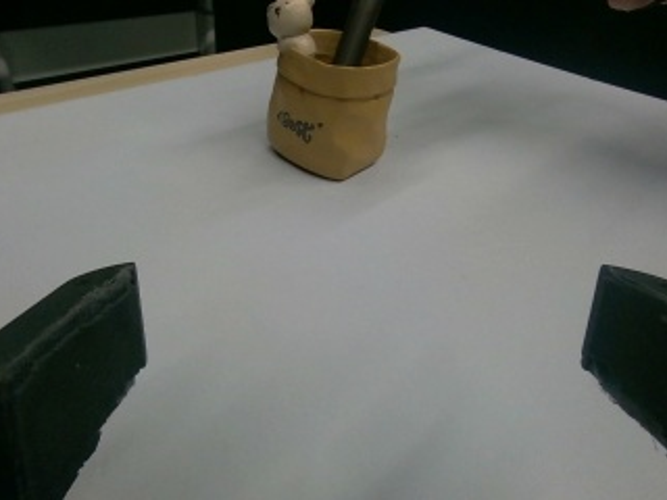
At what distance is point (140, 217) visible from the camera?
0.253m

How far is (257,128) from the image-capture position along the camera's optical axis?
35.6 cm

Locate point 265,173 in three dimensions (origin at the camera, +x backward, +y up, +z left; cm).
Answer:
(-30.5, 5.2, 4.6)

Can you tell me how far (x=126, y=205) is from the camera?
10.24 inches

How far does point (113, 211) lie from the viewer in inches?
10.01

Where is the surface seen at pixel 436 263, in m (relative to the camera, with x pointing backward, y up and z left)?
(-0.251, -0.007, -0.057)

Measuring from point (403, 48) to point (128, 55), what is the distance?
1.451m

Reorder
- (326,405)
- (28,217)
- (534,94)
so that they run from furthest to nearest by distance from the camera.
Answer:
(534,94)
(28,217)
(326,405)

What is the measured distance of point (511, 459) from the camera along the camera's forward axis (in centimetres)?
16.8

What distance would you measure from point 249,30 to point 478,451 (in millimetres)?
2041

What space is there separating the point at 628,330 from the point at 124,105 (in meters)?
0.386

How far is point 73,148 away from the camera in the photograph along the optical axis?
0.303 m

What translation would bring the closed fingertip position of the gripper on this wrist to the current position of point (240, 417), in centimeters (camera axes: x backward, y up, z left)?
(-5.5, -5.6, 4.2)

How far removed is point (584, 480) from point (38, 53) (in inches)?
70.69

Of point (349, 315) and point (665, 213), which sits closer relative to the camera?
point (349, 315)

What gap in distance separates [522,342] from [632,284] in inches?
5.72

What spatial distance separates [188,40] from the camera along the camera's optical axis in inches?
70.30

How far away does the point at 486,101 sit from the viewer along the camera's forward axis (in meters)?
0.461

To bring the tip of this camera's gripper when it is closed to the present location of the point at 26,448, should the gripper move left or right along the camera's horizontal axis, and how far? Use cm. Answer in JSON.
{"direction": "left", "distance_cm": 4.5}

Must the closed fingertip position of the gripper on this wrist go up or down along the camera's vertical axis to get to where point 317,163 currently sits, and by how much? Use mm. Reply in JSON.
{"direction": "up", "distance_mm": 64}

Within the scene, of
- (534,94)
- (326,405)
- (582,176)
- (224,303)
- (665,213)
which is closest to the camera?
(326,405)

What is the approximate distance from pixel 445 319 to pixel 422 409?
0.053 meters

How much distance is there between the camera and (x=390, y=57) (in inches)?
11.49

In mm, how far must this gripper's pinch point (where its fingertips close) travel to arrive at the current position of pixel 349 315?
104

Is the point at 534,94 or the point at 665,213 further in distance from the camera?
the point at 534,94

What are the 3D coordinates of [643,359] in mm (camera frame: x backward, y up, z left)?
(-77, -18, -52)

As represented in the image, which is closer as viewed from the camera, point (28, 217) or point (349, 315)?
point (349, 315)
